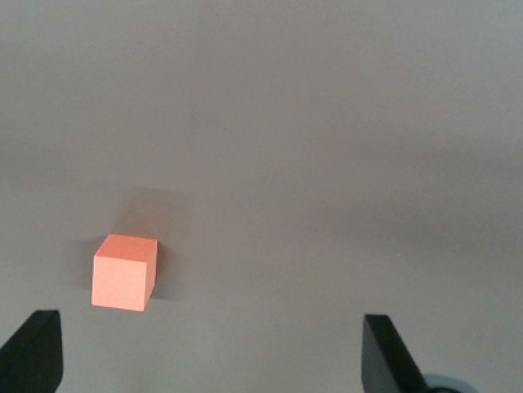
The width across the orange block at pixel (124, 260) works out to 7.1 cm.
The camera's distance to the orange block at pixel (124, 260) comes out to 57.0 cm.
